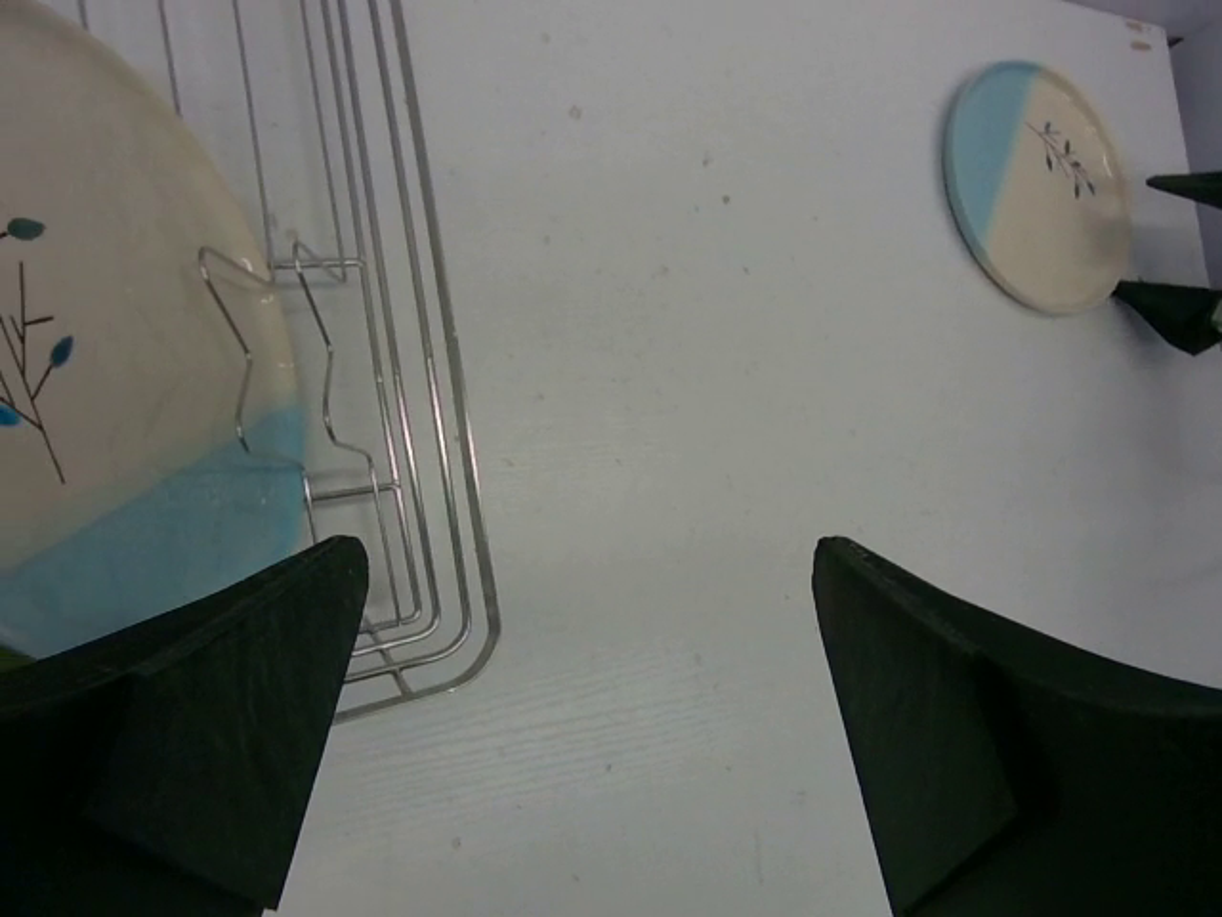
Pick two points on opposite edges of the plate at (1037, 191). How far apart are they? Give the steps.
Physical size ≈ 20.4 cm
Edges: (995, 65), (1077, 311)
Apparent size = √((1077 - 995)² + (311 - 65)²) = 259 px
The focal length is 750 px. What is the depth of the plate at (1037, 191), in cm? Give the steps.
Depth = focal length × physical size / apparent size = 750 × 20.4 / 259 = 59.1 cm
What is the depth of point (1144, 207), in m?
0.653
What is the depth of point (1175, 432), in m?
0.637
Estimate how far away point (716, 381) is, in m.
0.452
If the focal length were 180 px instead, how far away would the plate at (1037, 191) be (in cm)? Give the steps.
Depth = focal length × physical size / apparent size = 180 × 20.4 / 259 = 14.2 cm
